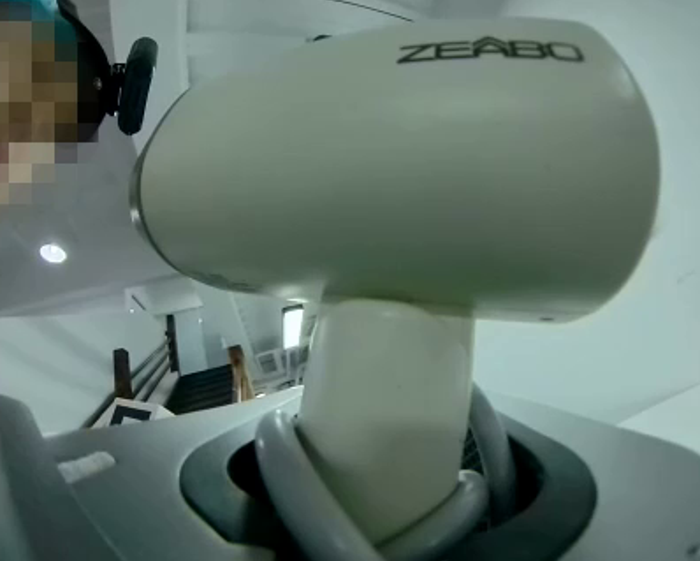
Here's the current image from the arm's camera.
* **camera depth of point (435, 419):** 67 mm
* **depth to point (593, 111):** 33 mm
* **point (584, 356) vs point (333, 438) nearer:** point (333, 438)
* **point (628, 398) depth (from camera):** 447 mm
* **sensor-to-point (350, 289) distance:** 77 mm
